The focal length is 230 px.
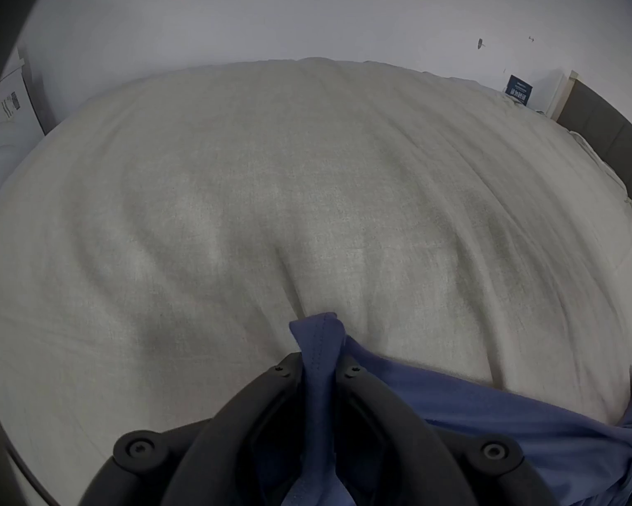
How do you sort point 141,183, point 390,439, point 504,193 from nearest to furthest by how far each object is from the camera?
1. point 390,439
2. point 141,183
3. point 504,193

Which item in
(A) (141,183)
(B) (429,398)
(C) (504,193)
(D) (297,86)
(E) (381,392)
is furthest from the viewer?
(D) (297,86)

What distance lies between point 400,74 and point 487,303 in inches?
22.28

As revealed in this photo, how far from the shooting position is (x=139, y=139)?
201 mm

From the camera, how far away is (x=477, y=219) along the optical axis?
15.7cm

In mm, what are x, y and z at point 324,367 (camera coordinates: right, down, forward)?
(4, 49, 93)

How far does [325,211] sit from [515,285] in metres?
0.14

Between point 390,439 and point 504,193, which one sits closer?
point 390,439

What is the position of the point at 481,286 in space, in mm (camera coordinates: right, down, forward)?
(104, 21, 124)

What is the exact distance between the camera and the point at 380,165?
182mm

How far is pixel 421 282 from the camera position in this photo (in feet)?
0.41

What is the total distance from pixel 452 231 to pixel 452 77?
844mm

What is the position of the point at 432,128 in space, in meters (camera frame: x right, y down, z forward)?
(0.144, -0.156, 0.243)

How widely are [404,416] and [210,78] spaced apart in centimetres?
53.9

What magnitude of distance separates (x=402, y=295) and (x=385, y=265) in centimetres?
1.9

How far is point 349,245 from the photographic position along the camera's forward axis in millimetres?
134

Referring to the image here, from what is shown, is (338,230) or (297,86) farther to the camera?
(297,86)

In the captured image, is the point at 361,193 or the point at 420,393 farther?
the point at 361,193

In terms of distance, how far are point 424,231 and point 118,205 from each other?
0.759 ft

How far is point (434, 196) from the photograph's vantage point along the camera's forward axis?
0.543ft

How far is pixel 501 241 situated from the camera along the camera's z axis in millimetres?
147

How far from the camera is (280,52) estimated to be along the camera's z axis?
1.727 feet

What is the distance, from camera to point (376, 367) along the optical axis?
0.360 feet
